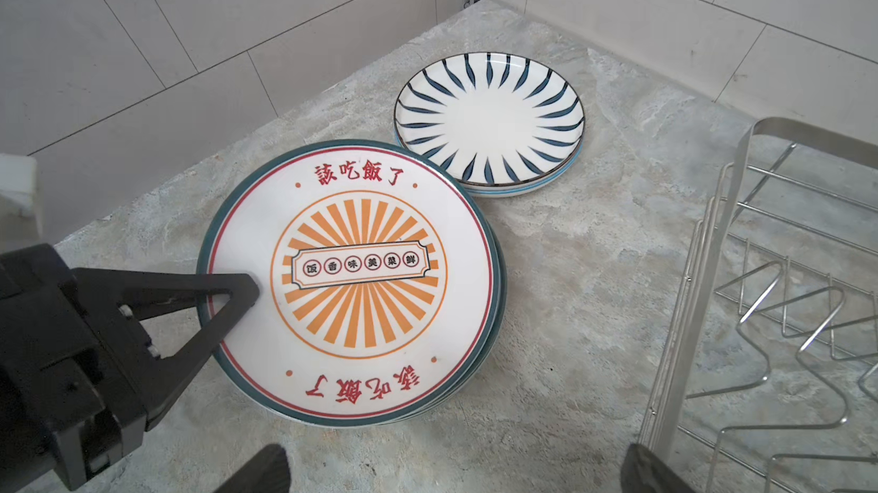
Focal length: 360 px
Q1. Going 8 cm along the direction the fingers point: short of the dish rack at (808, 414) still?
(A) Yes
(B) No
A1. (A) Yes

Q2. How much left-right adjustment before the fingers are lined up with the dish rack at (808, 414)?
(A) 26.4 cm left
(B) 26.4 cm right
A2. (B) 26.4 cm right

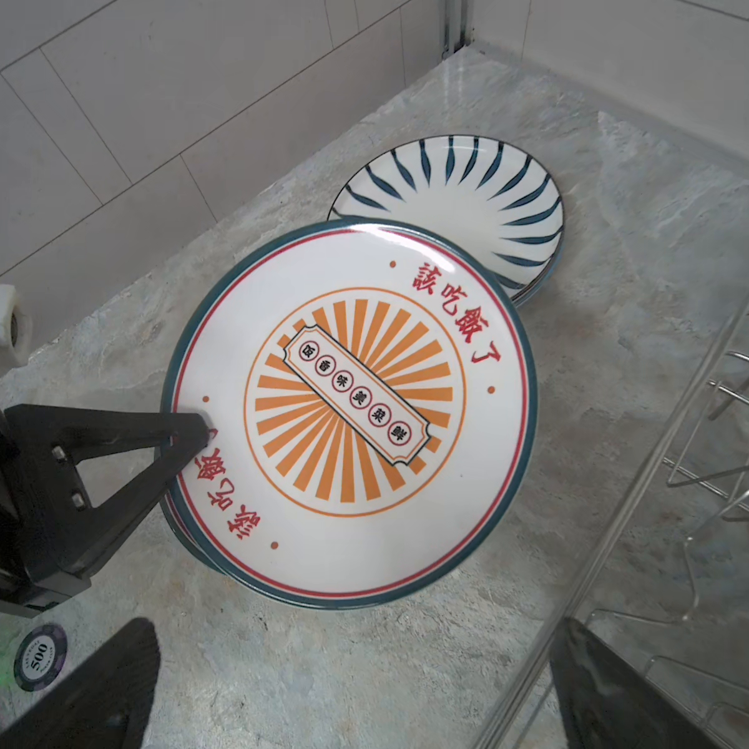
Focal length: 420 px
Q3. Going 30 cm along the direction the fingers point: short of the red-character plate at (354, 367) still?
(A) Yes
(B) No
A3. (B) No

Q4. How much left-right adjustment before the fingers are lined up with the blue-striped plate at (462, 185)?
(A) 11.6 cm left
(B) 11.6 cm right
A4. (B) 11.6 cm right

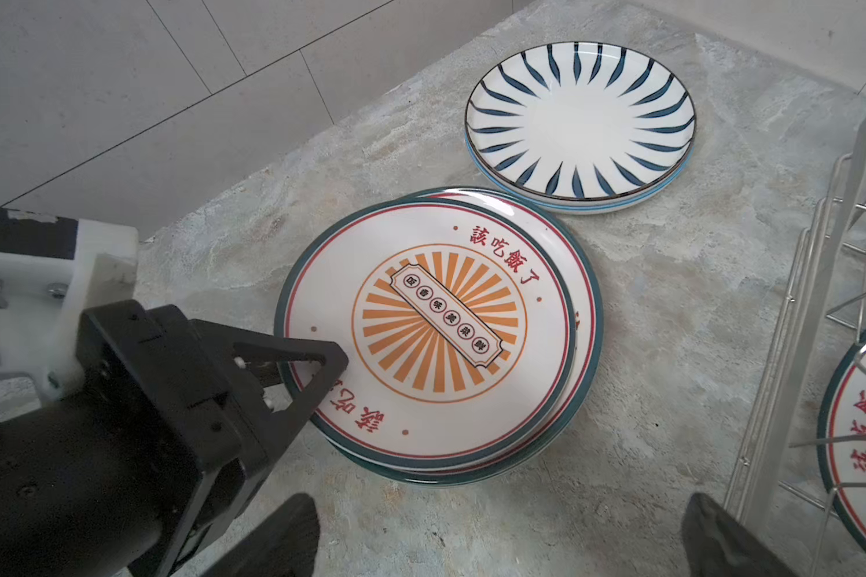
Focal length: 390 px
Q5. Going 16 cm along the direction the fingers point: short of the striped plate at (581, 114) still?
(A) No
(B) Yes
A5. (B) Yes

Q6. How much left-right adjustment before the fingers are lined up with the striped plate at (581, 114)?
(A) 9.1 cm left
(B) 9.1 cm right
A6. (B) 9.1 cm right

